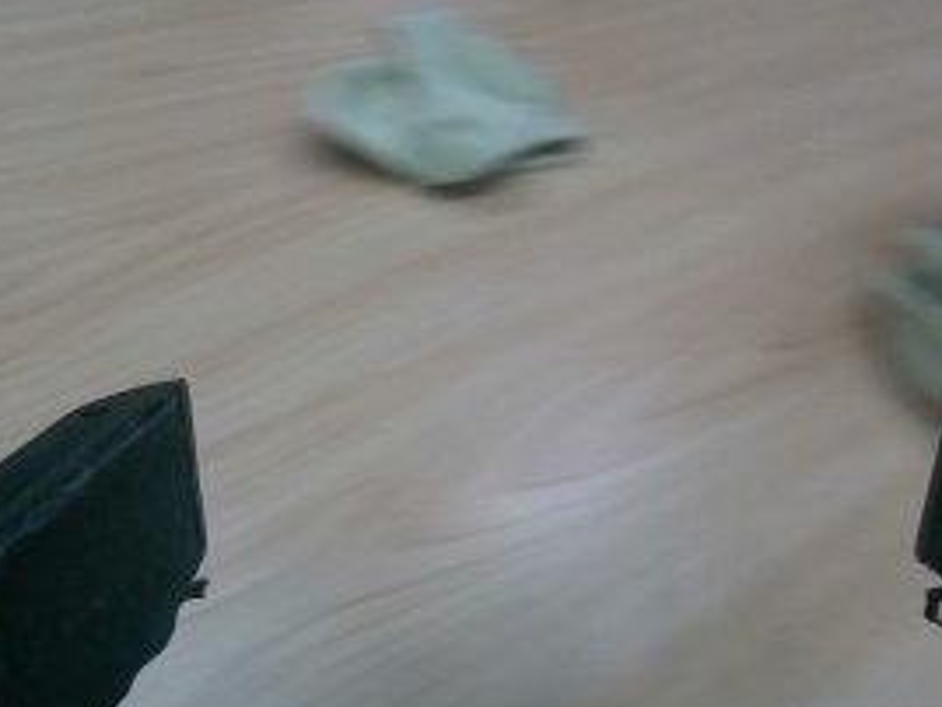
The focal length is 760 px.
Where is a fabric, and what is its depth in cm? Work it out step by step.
Location: (446, 110)
Edges: (365, 60), (542, 166)
Size in pixels = √((542 − 365)² + (166 − 60)²) = 206 px
Physical size ≈ 7.2 cm
Depth = focal length × physical size ÷ size in pixels = 760 × 7.2 ÷ 206 = 26.6 cm
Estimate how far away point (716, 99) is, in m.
0.315
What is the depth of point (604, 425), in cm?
18.6
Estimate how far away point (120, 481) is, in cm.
7.2
